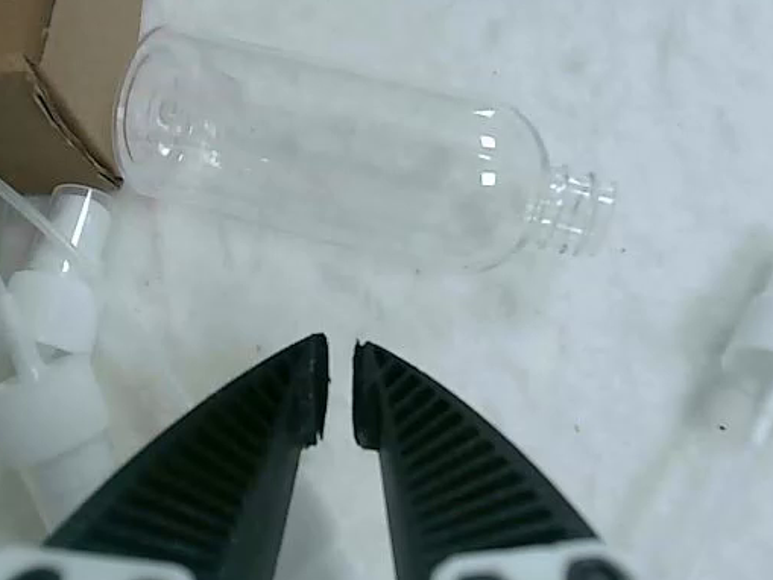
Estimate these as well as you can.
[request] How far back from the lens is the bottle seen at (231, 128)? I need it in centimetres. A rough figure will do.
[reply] 19 centimetres
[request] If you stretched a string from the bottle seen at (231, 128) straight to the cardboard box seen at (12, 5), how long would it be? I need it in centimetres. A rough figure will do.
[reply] 6 centimetres
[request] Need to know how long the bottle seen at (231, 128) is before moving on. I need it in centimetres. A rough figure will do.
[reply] 13 centimetres
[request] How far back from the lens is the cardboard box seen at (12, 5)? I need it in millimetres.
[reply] 153 millimetres
